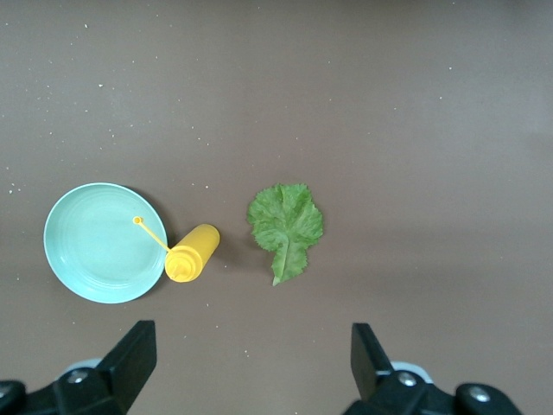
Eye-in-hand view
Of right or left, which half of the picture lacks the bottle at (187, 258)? right
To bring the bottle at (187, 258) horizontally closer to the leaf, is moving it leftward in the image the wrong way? yes
